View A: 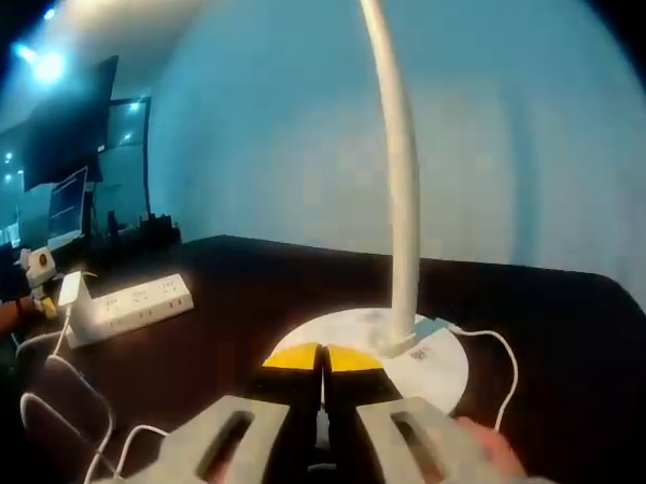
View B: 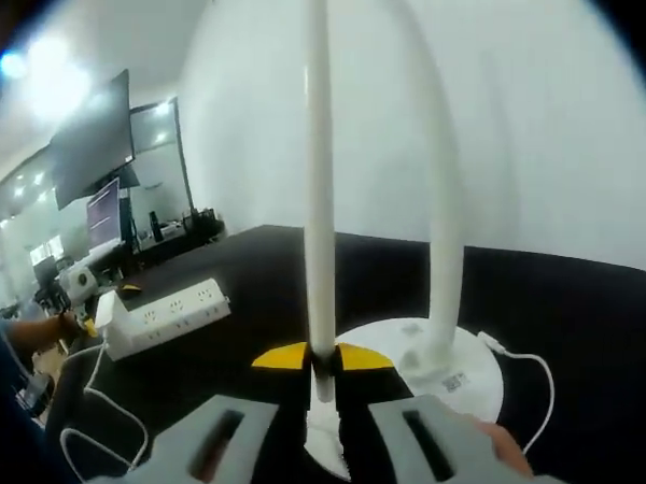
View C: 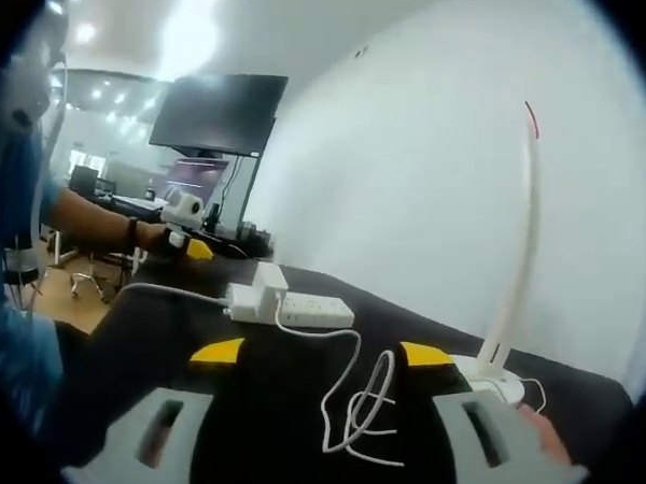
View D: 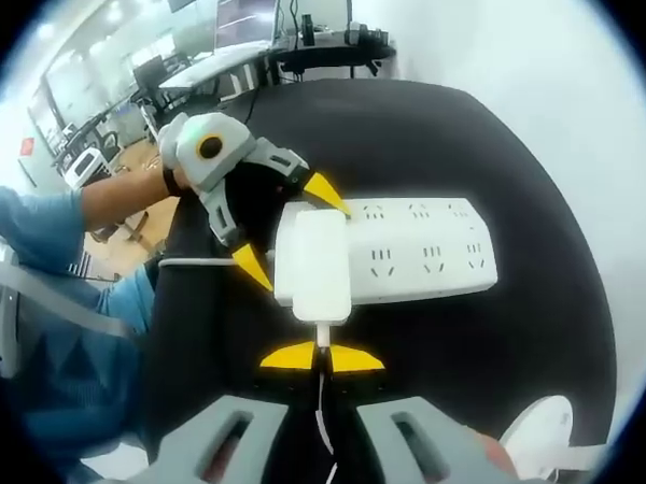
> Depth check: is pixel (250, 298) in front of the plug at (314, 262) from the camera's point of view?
No.
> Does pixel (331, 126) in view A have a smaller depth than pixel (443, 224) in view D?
No.
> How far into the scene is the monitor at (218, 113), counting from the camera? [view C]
0.740 m.
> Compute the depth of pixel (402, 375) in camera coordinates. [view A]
0.121 m.
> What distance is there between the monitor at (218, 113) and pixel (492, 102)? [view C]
0.997 m.
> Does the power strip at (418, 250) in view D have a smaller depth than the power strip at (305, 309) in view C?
Yes.
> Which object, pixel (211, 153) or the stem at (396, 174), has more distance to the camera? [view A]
Pixel (211, 153).
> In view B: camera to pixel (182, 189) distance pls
2.348 m.
